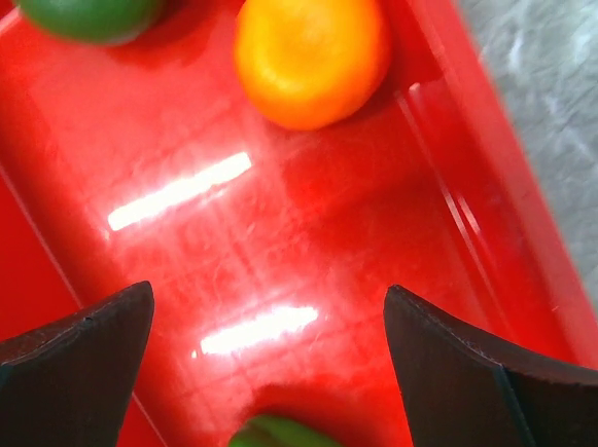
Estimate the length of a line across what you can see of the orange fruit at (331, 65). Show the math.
True size ≈ 7.1 cm
Opposite edges: (235, 65), (388, 65)
Apparent size = 388 − 235 = 153 px
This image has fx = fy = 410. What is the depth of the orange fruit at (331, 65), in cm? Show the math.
Depth = focal length × true size / apparent size = 410 × 7.1 / 153 = 19.0 cm
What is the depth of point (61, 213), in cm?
27.8
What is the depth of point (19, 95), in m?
0.27
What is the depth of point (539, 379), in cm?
6.2
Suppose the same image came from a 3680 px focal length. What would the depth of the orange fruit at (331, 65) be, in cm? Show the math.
Depth = focal length × true size / apparent size = 3680 × 7.1 / 153 = 170.8 cm
